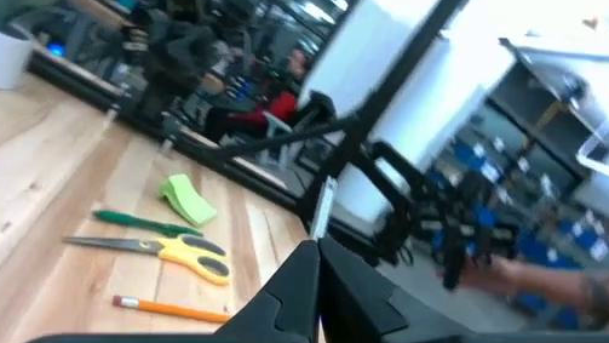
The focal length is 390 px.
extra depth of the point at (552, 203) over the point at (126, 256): 4.500 meters.
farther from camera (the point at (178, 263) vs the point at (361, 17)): The point at (361, 17).
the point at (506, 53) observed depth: 4.539 meters.
